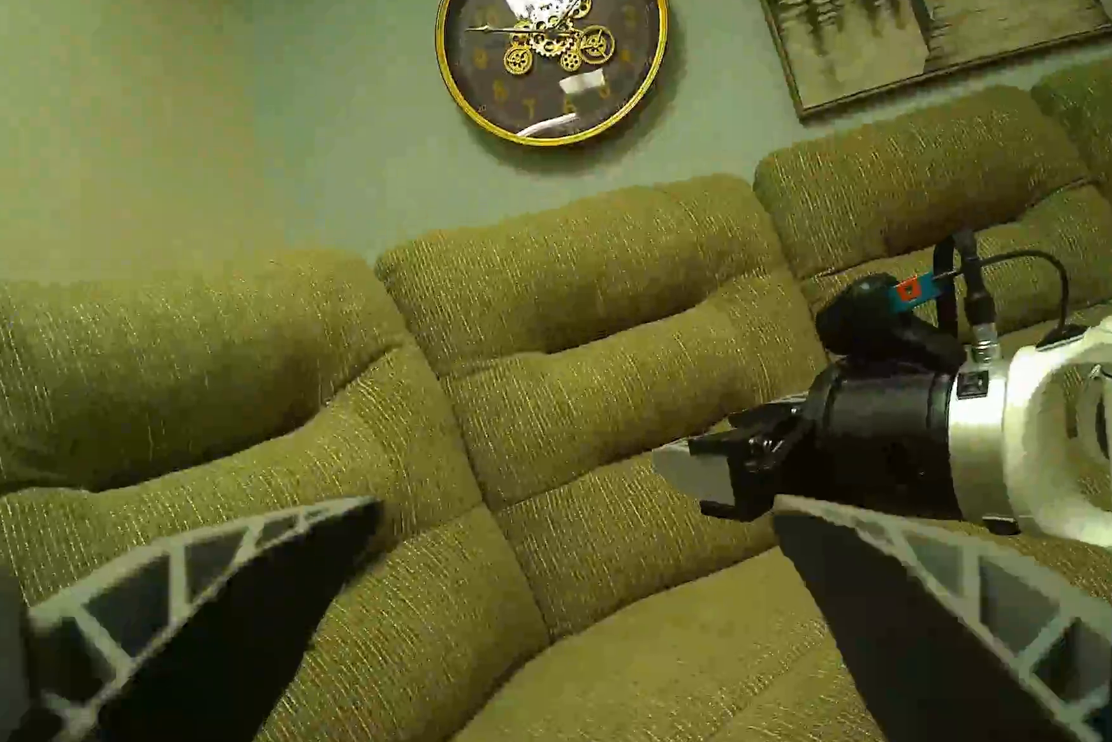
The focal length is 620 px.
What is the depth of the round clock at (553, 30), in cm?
159.4
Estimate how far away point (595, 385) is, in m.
0.979
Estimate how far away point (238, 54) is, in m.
1.712
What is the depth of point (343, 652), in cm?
62.0
